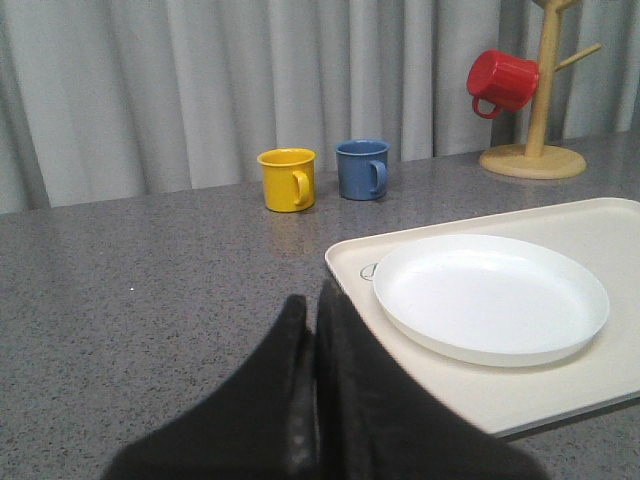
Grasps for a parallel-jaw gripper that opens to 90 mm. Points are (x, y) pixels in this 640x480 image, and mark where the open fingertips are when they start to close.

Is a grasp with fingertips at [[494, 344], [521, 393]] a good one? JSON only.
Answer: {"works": true}

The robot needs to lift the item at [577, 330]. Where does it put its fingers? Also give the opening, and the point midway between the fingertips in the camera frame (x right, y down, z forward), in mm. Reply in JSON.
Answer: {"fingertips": [[374, 334], [407, 318]], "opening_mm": 34, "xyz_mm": [56, 86, 388]}

